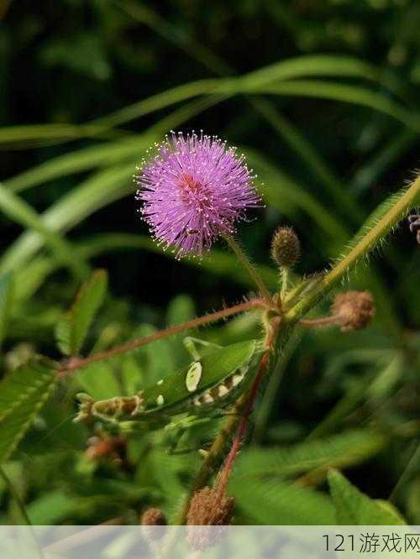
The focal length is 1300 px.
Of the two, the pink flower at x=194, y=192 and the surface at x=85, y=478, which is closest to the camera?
The pink flower at x=194, y=192
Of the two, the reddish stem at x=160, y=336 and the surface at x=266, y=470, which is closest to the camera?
The reddish stem at x=160, y=336
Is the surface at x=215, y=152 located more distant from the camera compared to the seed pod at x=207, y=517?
Yes
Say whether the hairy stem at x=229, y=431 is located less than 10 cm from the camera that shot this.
No
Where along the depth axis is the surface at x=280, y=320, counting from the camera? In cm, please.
Roughly 20.2 cm
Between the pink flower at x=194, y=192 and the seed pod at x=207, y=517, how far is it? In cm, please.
Roughly 5.4 cm
